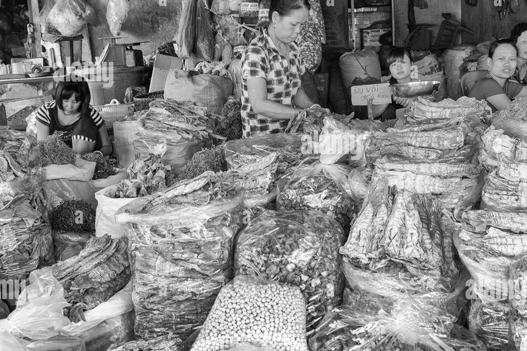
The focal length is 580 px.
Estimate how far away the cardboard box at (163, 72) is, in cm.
459.8
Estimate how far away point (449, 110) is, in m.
2.25
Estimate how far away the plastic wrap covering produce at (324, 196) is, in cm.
206.4
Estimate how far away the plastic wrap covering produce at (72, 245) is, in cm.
254.5
